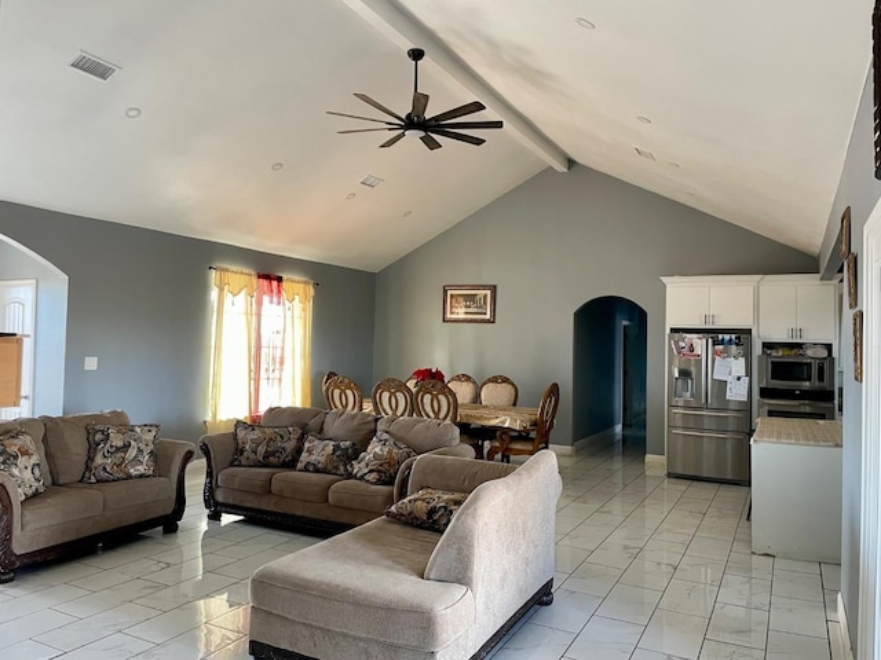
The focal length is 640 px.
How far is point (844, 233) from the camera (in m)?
3.408
